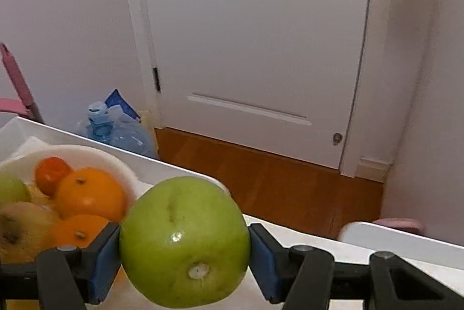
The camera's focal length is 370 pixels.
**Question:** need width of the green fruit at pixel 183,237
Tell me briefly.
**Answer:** roughly 0.044 meters

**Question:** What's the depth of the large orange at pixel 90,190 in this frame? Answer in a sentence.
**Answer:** It's about 0.295 meters away.

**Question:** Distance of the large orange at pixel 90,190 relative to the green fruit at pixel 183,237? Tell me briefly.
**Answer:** Close to 0.198 meters.

